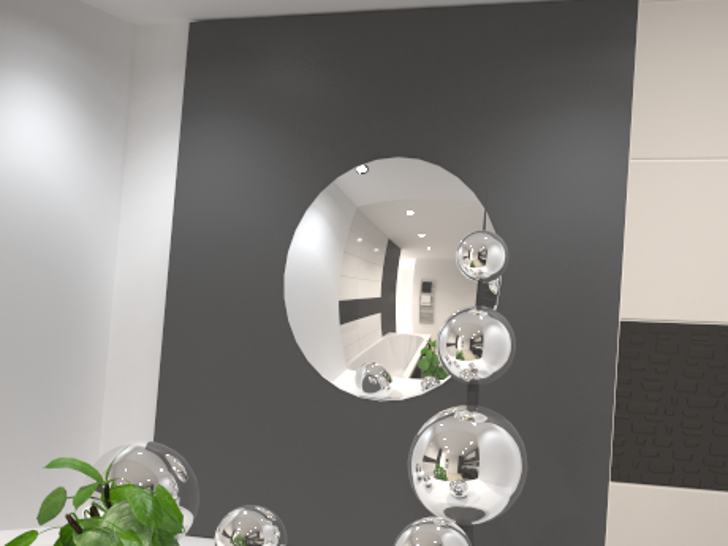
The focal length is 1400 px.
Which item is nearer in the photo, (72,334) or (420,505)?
(420,505)

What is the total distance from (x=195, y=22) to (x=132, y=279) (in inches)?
28.6

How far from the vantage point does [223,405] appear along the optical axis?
12.3ft

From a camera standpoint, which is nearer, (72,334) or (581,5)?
(581,5)

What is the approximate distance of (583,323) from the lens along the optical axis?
3289 mm

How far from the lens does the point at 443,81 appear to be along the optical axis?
140 inches

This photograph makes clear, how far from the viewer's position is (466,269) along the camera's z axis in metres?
3.07

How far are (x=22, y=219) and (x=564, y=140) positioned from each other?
140 cm

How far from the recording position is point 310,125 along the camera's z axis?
3.73 m

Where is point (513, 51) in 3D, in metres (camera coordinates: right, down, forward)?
(0.37, -0.55, 3.46)

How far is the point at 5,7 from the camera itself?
143 inches

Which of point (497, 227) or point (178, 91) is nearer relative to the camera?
point (497, 227)

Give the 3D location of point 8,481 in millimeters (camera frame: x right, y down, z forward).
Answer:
(-893, 531, 3676)

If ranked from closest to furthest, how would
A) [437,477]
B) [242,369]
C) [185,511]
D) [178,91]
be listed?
[437,477]
[185,511]
[242,369]
[178,91]

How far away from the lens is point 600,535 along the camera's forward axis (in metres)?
3.21

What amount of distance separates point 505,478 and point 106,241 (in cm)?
153

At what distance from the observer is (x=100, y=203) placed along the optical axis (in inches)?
156

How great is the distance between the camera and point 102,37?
3.95 meters

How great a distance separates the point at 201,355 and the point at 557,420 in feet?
3.39

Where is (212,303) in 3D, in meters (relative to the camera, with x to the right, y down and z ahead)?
(-0.40, 0.08, 3.81)

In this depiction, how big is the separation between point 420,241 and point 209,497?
2.96 ft

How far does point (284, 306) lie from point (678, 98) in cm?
156

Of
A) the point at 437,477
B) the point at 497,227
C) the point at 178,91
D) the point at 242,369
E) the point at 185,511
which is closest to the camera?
the point at 437,477
